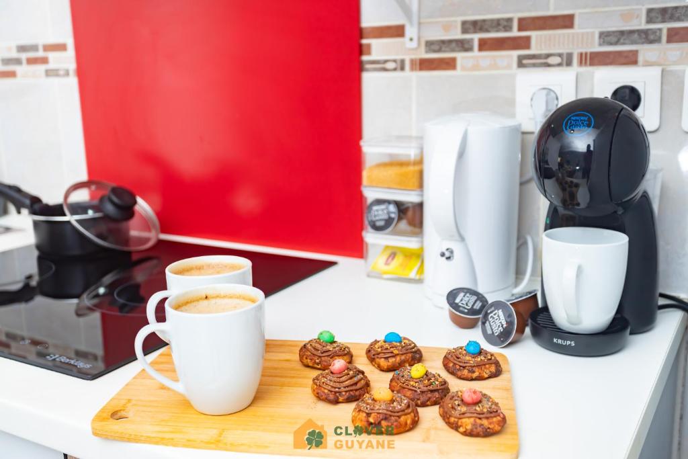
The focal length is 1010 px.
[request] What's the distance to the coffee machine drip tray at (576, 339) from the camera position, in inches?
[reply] About 43.9 in.
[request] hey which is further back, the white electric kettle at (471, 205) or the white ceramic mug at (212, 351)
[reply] The white electric kettle, by depth.
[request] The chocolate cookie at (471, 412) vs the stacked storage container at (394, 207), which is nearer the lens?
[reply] The chocolate cookie is nearer.
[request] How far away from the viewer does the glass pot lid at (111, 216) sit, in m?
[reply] The camera is 1.545 m from the glass pot lid at (111, 216).
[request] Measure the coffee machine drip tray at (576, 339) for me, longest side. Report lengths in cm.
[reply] Approximately 10.6 cm.
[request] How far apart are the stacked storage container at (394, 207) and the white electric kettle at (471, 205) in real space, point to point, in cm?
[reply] Just about 14.6 cm.
